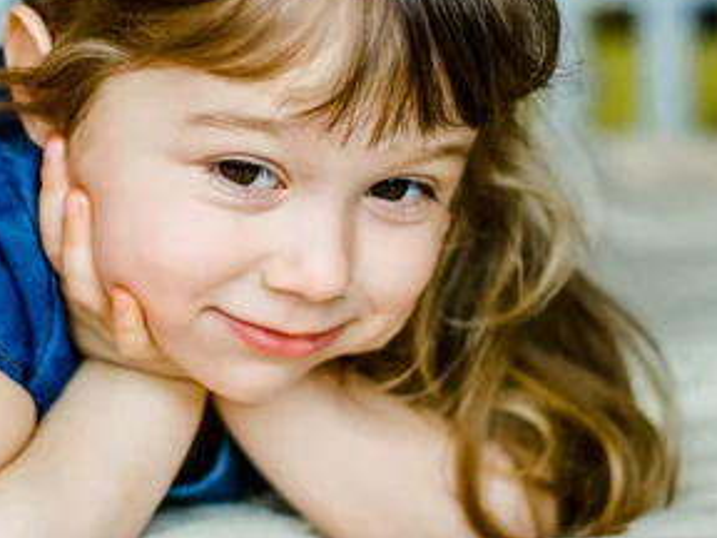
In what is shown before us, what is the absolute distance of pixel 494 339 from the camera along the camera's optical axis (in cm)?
88

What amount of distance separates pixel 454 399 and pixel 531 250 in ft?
0.30

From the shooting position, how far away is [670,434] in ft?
3.03

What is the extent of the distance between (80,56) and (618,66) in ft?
5.90

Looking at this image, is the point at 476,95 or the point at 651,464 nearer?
the point at 476,95

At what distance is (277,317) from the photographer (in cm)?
71

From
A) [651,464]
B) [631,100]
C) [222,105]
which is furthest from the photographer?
[631,100]

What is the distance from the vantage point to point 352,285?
71 centimetres

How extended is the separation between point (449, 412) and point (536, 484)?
55mm

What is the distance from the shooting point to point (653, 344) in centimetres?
90

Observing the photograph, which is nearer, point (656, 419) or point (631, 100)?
point (656, 419)

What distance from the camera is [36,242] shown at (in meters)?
0.80

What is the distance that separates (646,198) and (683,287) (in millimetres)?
451

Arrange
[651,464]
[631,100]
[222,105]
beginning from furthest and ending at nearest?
[631,100]
[651,464]
[222,105]

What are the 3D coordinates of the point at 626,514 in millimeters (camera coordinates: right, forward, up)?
(126, 831, -115)

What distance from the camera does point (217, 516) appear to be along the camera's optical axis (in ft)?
2.78

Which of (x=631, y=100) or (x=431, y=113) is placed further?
(x=631, y=100)

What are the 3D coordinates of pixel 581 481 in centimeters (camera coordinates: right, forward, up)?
(11, 85, -10)

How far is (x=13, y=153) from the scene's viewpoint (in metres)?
0.81

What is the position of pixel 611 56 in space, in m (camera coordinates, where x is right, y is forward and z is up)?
(0.36, 2.45, 0.30)

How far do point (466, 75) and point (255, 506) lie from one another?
28 cm

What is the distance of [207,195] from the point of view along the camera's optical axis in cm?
70

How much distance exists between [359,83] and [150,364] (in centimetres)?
18
